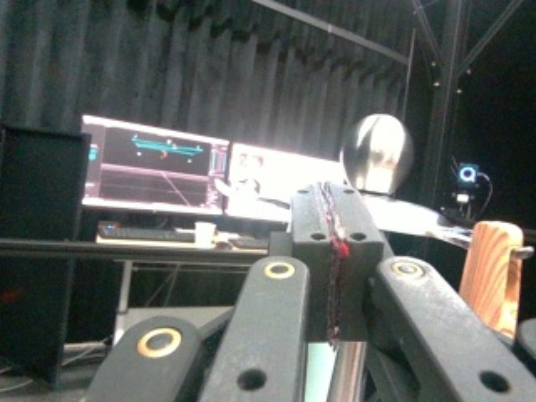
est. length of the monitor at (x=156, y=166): 0.5 m
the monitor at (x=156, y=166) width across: 0.3 m
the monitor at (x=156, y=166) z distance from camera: 1.5 m
